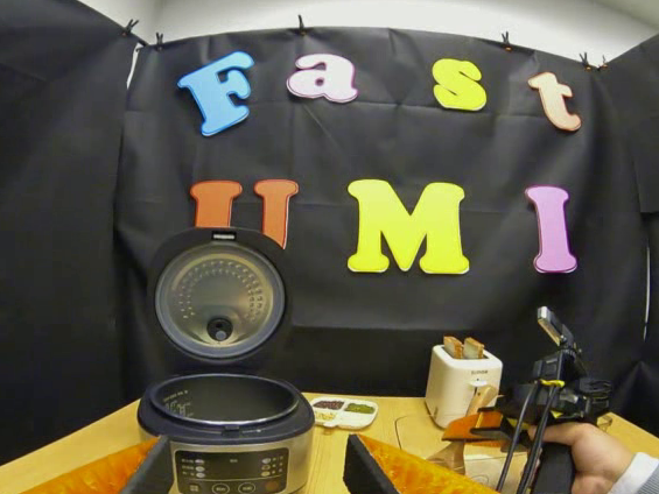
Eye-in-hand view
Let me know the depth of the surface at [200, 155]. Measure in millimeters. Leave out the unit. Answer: 1088
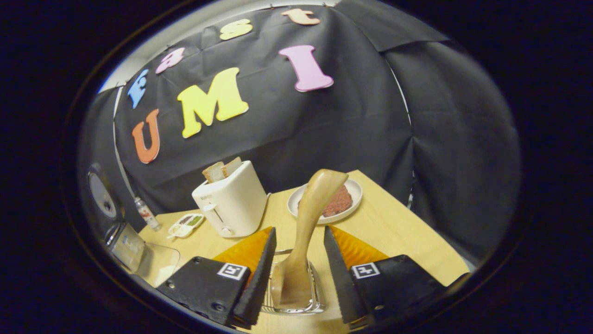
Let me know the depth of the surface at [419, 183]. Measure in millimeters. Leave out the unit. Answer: 637
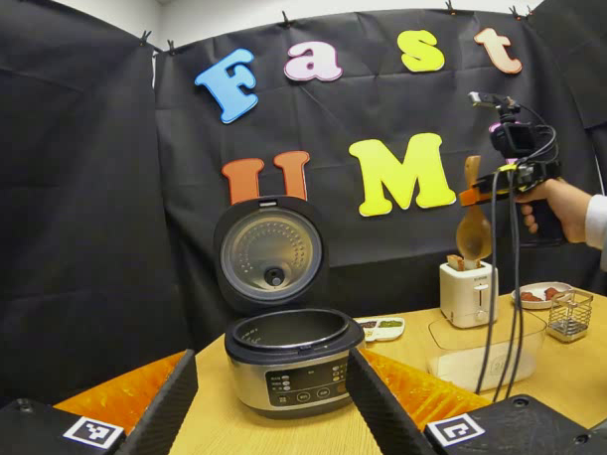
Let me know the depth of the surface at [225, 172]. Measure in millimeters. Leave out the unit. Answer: 1135
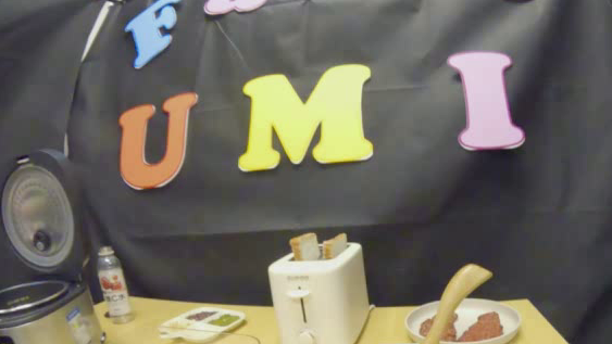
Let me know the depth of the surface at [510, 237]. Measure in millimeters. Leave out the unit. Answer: 708
